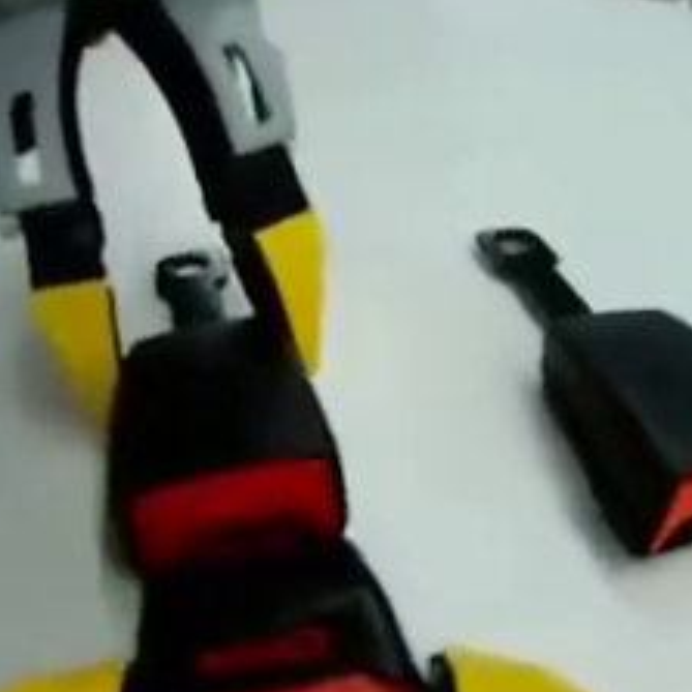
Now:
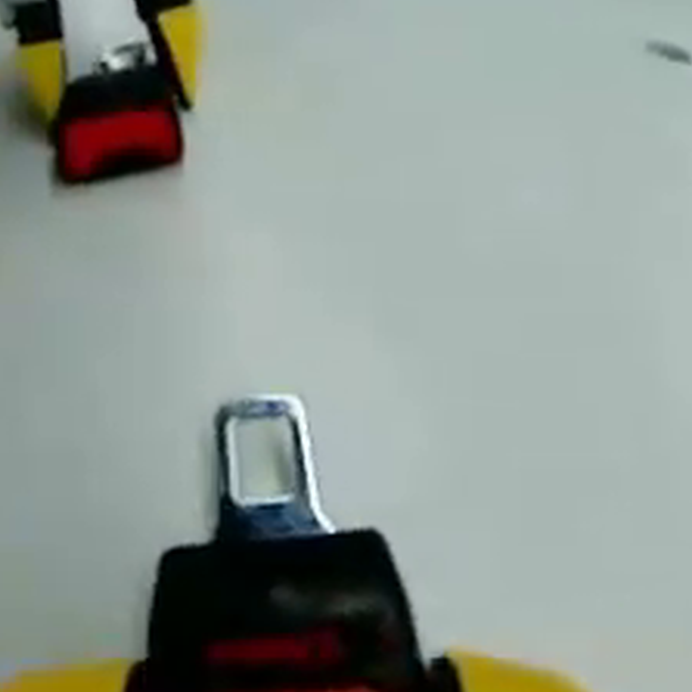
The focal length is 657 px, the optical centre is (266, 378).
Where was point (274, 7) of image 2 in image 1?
[616, 176]
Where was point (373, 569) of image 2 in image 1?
moved
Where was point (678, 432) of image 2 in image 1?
out of view
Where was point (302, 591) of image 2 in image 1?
moved
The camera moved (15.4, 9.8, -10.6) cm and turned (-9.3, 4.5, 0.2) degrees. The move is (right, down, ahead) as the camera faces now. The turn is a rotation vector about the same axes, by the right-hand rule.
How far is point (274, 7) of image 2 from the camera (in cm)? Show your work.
In image 1: (616, 176)
Lens distortion: too large to triangulate
Estimated depth ≈ 39.7 cm
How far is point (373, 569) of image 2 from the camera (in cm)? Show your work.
In image 1: it moved, so can't triangulate
Estimated depth ≈ 12.3 cm
